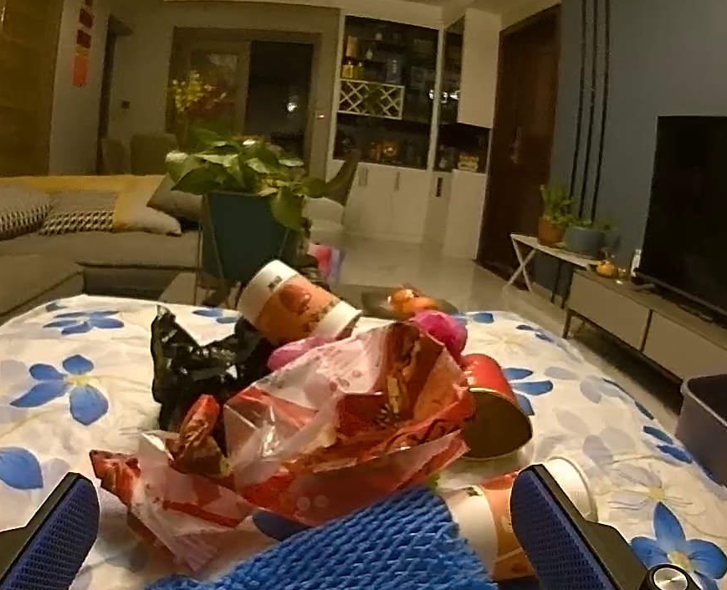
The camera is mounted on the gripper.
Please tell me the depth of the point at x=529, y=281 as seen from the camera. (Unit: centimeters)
Approximately 366.3 centimeters.
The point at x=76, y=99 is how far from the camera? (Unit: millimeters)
I'd say 3443 millimeters.
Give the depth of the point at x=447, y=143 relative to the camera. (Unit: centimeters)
That's 499.5 centimeters.
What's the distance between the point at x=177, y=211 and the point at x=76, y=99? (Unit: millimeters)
About 2345 millimeters.
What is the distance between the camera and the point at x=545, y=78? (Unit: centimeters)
Depth: 363.7 centimeters.
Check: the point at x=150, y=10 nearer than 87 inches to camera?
No
